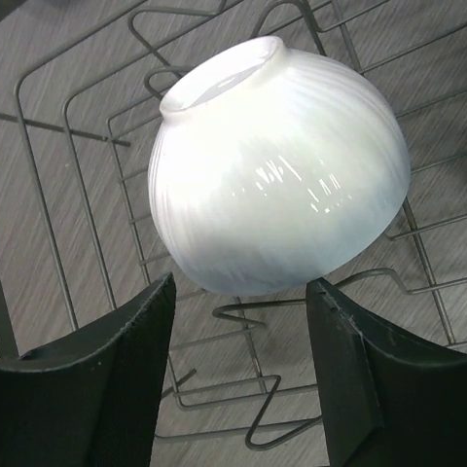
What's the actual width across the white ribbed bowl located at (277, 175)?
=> about 3.9 inches
